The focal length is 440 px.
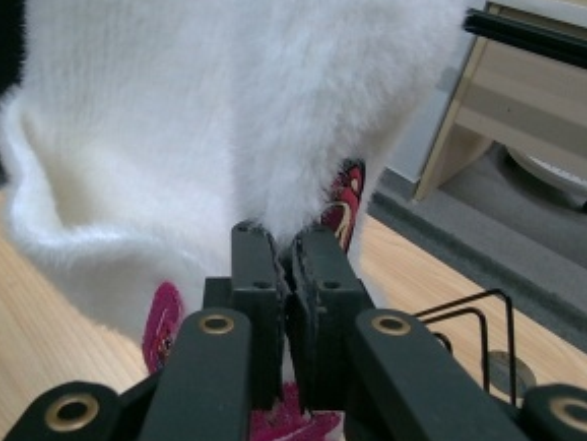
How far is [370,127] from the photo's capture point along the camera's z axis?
106mm

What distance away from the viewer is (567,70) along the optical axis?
1.233 metres

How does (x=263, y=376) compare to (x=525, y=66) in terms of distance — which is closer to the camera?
(x=263, y=376)

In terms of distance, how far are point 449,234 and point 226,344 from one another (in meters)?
1.578

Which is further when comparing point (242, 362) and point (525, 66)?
point (525, 66)

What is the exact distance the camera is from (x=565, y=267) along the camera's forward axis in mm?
1507

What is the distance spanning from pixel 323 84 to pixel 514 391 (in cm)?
41.6

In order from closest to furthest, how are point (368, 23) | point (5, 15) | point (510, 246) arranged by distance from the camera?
point (368, 23), point (5, 15), point (510, 246)

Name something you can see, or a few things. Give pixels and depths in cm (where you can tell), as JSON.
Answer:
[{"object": "hat", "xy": [218, 104]}, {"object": "stand", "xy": [486, 356], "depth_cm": 45.0}]

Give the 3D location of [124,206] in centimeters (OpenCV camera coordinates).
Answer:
(-6.8, -0.6, 17.1)

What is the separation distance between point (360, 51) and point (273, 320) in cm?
5.7

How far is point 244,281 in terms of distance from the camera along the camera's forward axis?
0.270 feet

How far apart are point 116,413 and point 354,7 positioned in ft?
0.280

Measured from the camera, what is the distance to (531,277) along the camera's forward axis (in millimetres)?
1446

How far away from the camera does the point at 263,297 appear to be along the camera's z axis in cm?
8.0

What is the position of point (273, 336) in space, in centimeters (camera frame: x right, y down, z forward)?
(-0.4, 2.1, 8.1)

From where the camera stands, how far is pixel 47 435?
48 mm

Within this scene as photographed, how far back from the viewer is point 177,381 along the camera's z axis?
5.7cm
